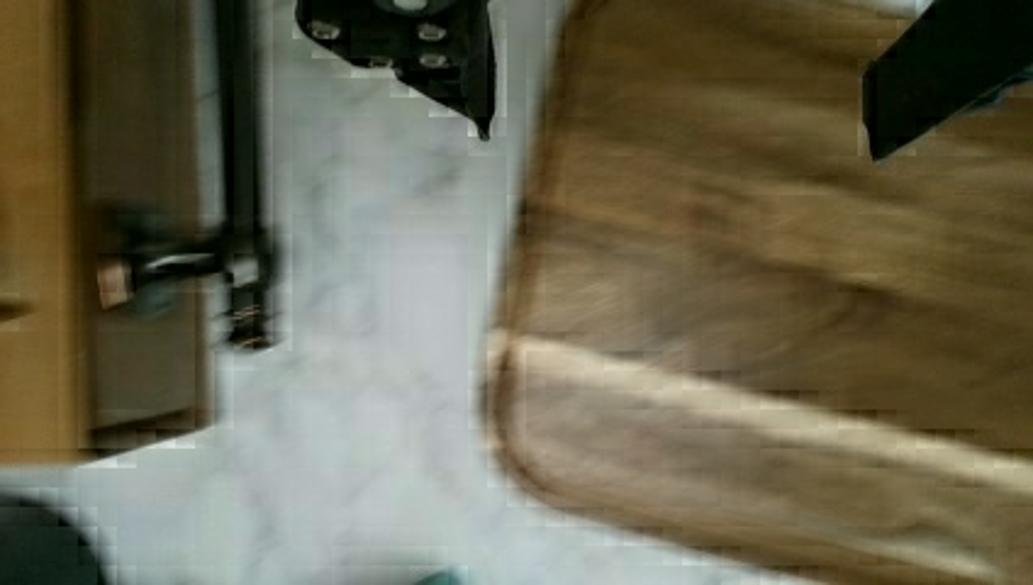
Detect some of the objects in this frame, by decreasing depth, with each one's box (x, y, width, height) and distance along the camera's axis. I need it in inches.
1. wooden tray: [490, 0, 543, 583]; 15.6 in
2. black round object: [0, 495, 107, 90]; 15.1 in
3. wooden drawer: [0, 0, 205, 463]; 12.2 in

